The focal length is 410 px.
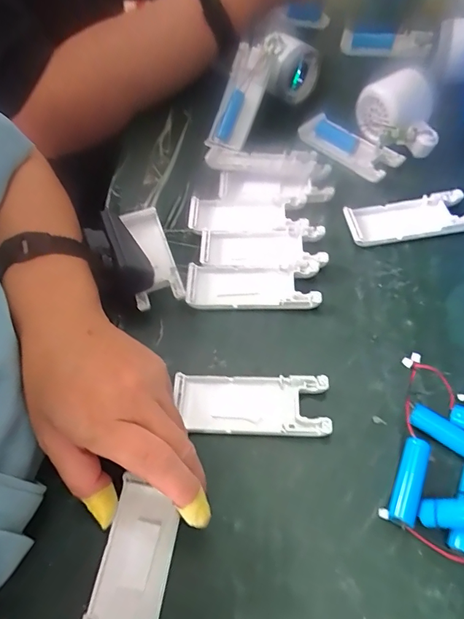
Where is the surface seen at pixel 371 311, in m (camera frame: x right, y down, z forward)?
(0.108, 0.001, 0.316)

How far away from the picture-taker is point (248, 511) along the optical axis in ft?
0.83

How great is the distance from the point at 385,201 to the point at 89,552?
1.143 ft

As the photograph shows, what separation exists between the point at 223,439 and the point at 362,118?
1.090ft

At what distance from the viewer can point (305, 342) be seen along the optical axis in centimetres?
31.0

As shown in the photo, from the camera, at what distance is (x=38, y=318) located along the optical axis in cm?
24.7

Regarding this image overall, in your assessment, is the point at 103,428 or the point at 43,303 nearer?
the point at 103,428

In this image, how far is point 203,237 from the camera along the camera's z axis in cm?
35.9

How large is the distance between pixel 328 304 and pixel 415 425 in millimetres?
108

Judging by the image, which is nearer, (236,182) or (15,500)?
(15,500)

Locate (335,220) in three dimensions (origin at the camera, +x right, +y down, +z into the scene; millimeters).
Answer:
(92, -79, 362)

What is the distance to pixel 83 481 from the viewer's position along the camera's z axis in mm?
238

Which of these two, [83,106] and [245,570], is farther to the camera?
[83,106]

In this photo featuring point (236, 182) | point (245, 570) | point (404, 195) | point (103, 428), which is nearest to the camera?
point (103, 428)

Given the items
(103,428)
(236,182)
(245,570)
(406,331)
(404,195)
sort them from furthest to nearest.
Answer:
1. (236,182)
2. (404,195)
3. (406,331)
4. (245,570)
5. (103,428)

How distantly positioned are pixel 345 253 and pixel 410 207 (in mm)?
78

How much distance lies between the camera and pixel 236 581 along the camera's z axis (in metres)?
0.23

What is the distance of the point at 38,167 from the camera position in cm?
33.7

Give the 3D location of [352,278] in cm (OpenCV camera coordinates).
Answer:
(9.9, -2.6, 33.6)

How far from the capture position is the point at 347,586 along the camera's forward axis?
228 millimetres

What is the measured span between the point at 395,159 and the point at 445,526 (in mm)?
313

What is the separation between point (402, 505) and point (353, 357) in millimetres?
101

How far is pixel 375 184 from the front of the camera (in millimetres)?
386
